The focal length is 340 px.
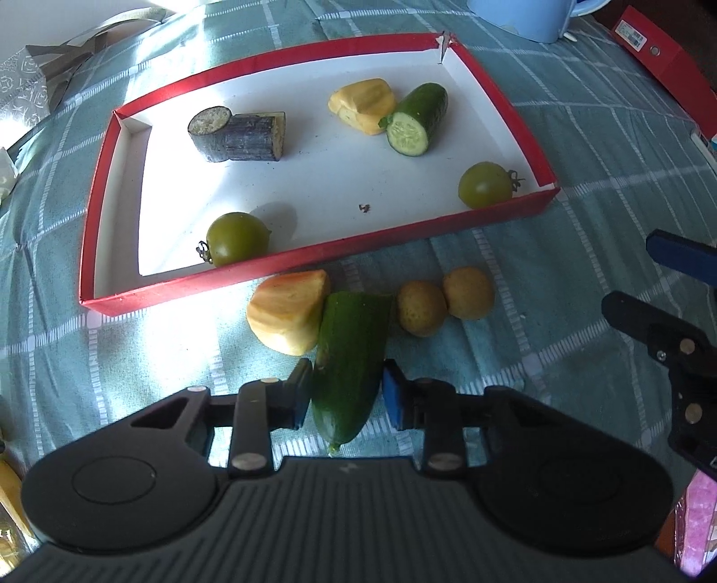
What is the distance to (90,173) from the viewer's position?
0.231 meters

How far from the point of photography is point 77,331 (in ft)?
0.584

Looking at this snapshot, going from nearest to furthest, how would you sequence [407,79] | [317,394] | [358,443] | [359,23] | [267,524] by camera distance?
1. [267,524]
2. [317,394]
3. [358,443]
4. [407,79]
5. [359,23]

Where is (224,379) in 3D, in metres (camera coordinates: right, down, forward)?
(-0.070, 0.054, 0.175)

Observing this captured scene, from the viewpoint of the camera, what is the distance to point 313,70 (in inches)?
9.76

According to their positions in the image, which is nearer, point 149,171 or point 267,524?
point 267,524

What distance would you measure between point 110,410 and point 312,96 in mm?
277

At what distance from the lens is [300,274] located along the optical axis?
0.178 metres

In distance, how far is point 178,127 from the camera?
239 mm

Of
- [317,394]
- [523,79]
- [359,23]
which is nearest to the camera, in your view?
[317,394]

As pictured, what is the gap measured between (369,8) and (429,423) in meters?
0.462

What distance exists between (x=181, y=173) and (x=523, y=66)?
14.75 inches

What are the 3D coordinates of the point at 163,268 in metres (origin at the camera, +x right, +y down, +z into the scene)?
(-0.120, -0.010, 0.195)

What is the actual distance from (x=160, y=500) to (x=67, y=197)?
1.027ft

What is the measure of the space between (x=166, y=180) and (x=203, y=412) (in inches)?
7.95

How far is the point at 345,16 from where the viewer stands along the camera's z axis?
311 mm

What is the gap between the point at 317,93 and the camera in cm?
24.6

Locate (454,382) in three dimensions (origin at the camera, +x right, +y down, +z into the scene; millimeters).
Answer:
(60, 55, 176)

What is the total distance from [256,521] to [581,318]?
226 millimetres

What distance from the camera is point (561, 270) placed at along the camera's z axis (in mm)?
198

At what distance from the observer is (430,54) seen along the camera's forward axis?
0.839 feet

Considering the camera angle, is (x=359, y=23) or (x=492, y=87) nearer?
(x=492, y=87)

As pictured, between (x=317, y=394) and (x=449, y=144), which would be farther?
(x=449, y=144)
